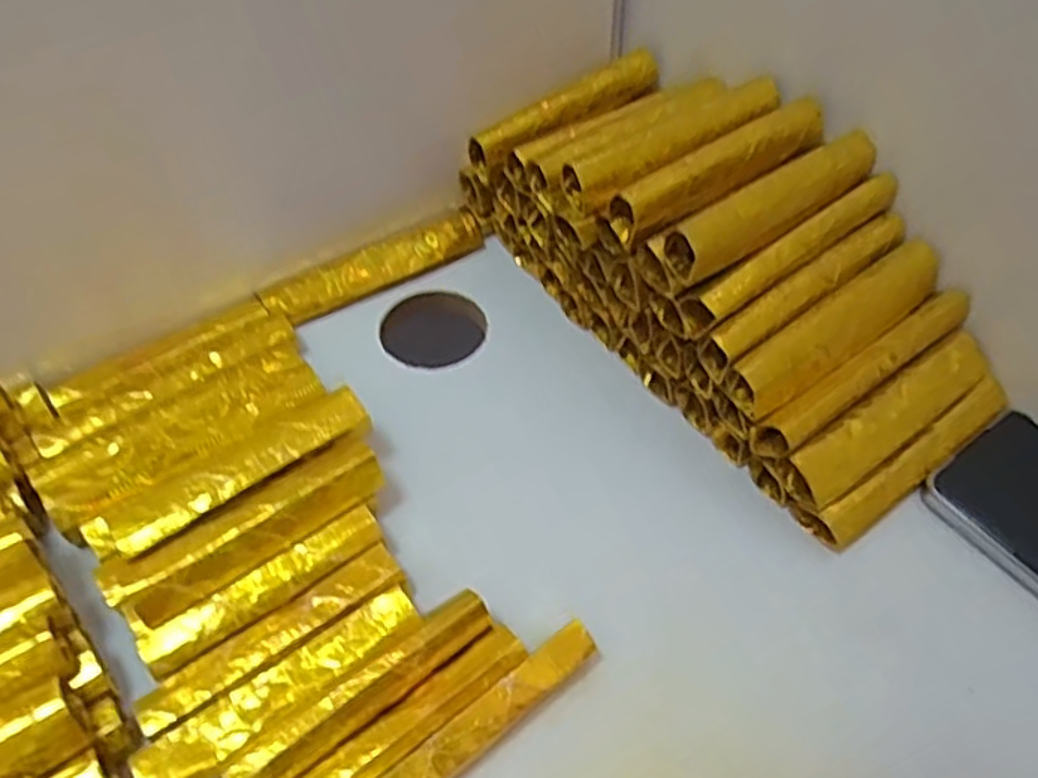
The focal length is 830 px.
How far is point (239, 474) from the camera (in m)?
0.35
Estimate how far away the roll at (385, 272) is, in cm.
48.3
